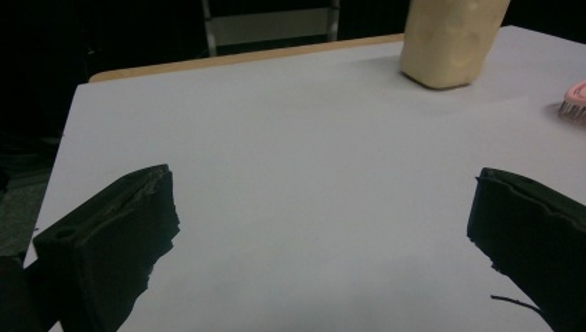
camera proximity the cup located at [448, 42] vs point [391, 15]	The cup located at [448, 42].
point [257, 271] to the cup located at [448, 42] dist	32.1 centimeters.
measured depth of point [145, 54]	152.6 centimeters.
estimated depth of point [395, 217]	20.9 centimeters.
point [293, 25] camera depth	175.9 centimeters.
